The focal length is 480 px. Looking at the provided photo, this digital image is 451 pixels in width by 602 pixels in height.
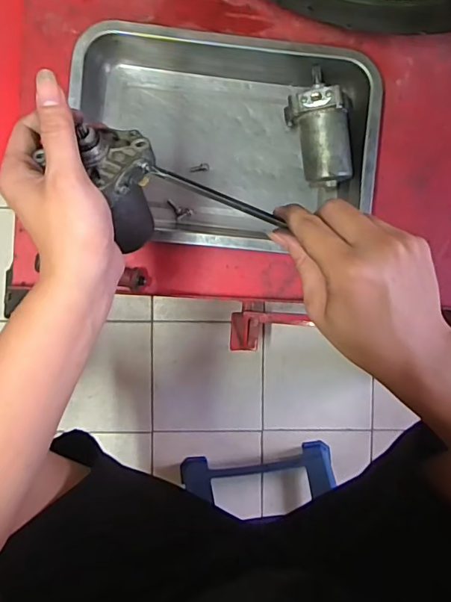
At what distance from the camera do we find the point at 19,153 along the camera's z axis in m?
0.32

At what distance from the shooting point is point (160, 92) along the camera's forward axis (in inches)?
20.43

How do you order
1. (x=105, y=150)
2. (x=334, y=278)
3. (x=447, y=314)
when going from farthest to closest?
(x=447, y=314) → (x=105, y=150) → (x=334, y=278)

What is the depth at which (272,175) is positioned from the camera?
52.5 centimetres

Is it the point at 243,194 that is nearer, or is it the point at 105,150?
the point at 105,150

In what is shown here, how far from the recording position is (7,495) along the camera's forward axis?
0.32 m

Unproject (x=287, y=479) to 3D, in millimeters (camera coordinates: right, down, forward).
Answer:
(109, 315, 846)

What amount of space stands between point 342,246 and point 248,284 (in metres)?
0.24

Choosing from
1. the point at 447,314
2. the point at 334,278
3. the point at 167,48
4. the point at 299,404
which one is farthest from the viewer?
the point at 299,404

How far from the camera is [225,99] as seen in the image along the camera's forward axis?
523 millimetres

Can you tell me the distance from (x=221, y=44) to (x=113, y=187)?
284mm

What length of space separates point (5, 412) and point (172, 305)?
0.55 meters

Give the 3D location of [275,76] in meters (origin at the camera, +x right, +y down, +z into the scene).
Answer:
(0.054, -0.242, 0.518)

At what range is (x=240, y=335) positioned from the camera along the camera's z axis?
0.74 metres

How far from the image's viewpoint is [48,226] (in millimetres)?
301

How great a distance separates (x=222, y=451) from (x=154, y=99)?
1.955ft

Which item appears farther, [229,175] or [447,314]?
[447,314]

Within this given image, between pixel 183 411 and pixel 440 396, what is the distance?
23.85 inches

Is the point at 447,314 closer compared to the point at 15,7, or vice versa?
the point at 15,7

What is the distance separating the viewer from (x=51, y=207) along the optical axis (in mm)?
296

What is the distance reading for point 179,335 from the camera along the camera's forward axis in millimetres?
848

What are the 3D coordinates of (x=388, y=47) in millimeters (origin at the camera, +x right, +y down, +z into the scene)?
(179, -279, 528)

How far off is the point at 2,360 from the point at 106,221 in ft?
0.36
